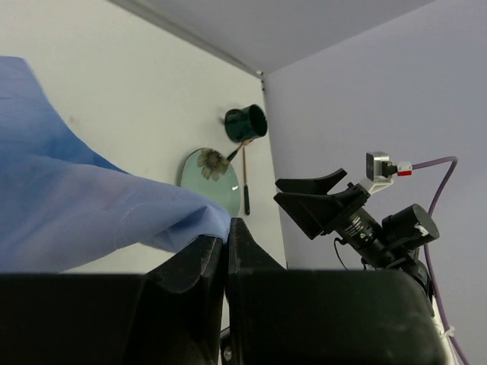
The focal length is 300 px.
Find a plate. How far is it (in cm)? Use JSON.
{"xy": [224, 190], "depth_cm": 74.5}
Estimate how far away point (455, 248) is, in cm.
71.8
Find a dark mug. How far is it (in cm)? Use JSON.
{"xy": [246, 123], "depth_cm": 75.5}
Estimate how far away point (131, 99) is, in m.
0.572
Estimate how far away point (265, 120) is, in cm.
80.5
